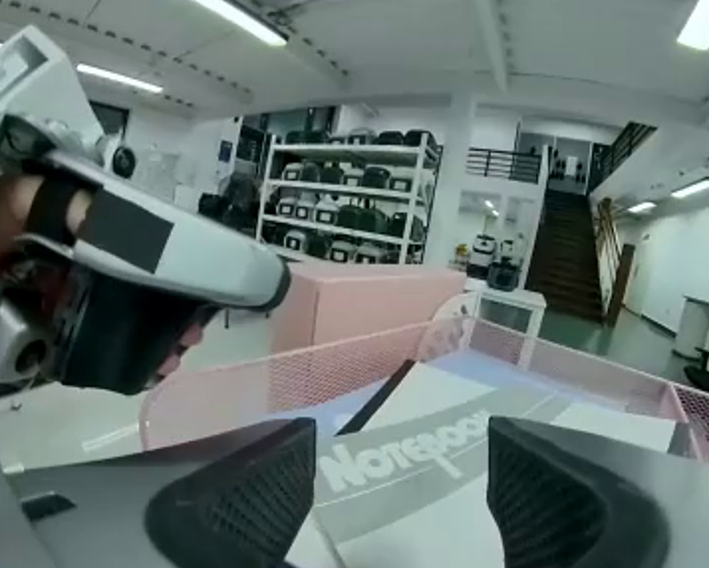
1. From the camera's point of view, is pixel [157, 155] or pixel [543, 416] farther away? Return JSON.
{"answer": "pixel [157, 155]"}
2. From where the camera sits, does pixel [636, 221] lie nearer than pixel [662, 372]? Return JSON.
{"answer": false}
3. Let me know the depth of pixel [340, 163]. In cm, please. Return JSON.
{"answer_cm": 366}
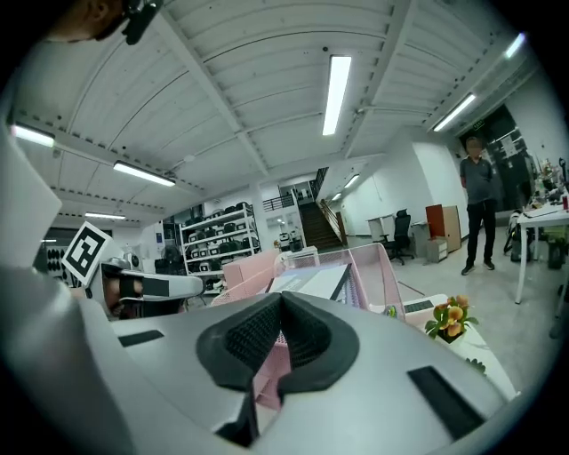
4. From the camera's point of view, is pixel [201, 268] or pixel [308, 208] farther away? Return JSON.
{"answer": "pixel [308, 208]"}
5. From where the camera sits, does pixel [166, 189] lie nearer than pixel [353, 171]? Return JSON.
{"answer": true}
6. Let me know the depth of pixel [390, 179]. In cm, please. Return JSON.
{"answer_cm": 290}
